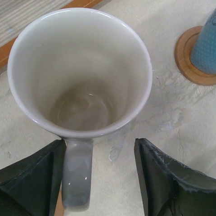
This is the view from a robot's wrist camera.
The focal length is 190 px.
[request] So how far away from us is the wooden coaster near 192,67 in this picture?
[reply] About 10.8 inches.
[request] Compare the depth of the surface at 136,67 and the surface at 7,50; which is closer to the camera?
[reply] The surface at 136,67.
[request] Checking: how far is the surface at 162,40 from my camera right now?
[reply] About 11.2 inches.
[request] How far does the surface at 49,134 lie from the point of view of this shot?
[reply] About 10.0 inches.
